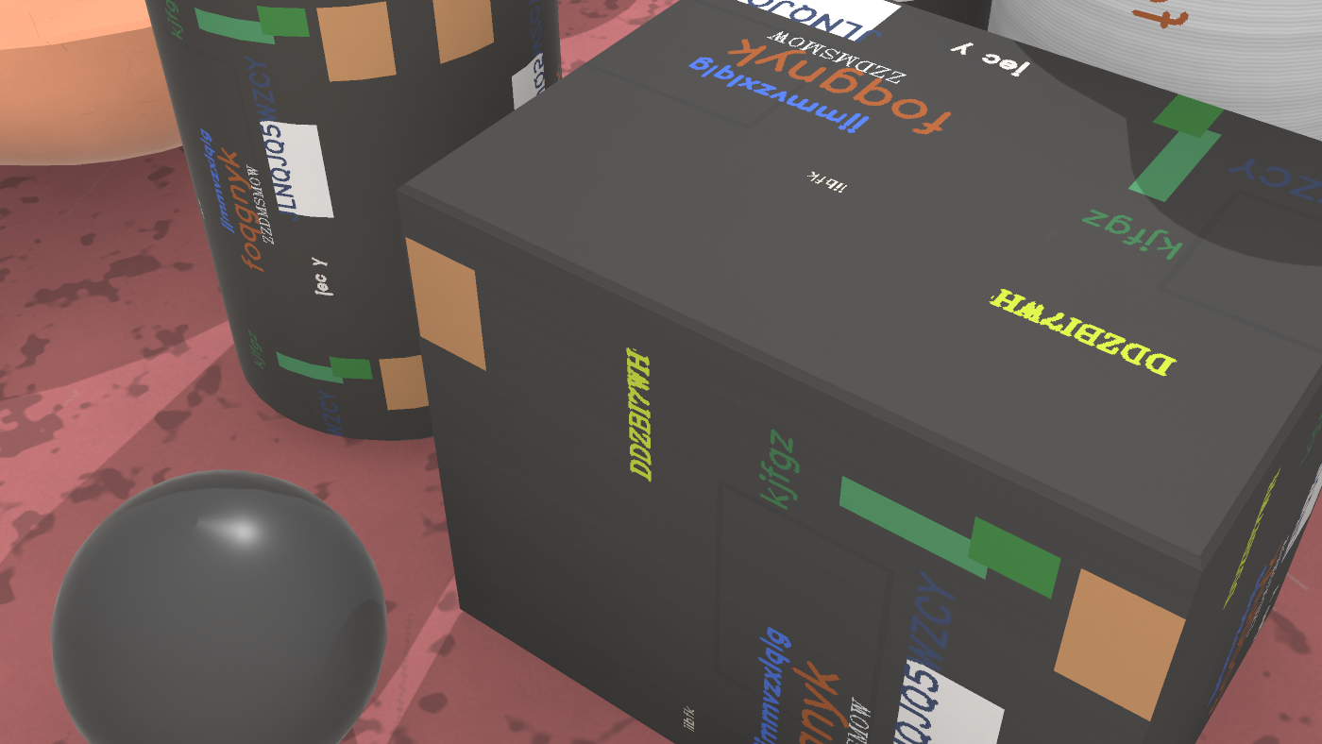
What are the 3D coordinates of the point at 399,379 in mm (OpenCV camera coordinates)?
(-42, 1, 242)

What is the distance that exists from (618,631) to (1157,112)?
97mm

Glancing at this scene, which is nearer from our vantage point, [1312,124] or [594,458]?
[594,458]

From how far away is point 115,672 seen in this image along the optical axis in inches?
7.17

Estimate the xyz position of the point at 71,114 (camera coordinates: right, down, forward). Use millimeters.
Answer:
(-106, -46, 273)

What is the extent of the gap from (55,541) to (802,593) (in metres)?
0.132

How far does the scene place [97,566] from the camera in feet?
0.615

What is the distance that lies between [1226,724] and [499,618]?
10.5 cm

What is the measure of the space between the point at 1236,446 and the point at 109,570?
5.12 inches

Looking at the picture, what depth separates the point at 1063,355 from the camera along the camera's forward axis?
0.509ft

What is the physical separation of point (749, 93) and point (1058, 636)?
0.080 m

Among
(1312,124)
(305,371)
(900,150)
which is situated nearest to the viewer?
(900,150)

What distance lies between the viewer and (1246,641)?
0.702ft

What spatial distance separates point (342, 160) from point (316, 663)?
71 millimetres

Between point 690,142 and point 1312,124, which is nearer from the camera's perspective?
point 690,142

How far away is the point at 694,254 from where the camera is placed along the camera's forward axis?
16.8cm

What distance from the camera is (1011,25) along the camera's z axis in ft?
0.728

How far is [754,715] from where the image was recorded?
19.5cm

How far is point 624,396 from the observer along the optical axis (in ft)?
0.570

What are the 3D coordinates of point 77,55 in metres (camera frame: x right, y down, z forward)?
(-0.099, -0.054, 0.259)

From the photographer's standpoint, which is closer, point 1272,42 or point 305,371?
point 1272,42

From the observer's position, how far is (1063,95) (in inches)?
7.55

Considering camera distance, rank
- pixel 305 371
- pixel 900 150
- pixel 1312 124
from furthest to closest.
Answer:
pixel 305 371 → pixel 1312 124 → pixel 900 150
